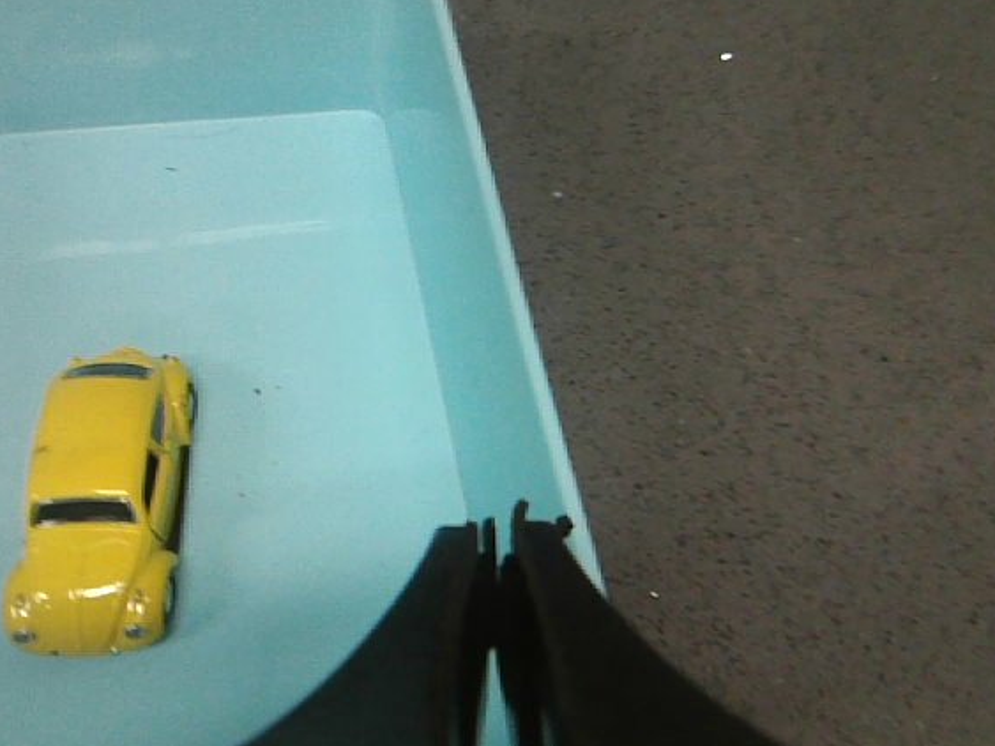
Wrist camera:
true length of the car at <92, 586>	9.7 cm.
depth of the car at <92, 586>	25.6 cm.
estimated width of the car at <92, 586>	4.7 cm.
